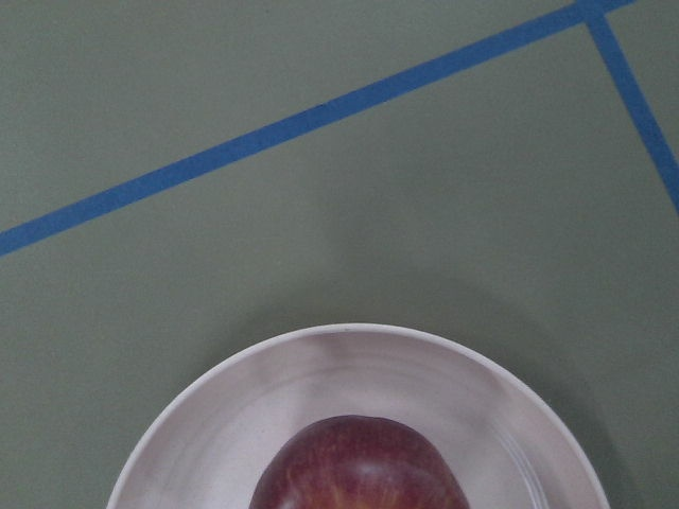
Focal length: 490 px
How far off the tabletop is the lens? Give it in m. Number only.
0.221
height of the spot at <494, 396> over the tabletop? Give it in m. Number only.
0.018
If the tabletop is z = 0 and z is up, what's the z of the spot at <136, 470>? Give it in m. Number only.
0.026
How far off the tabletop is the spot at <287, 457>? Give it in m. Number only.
0.048
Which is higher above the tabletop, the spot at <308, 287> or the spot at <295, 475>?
spot at <295, 475>
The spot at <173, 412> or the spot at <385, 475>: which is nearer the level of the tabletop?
spot at <173, 412>
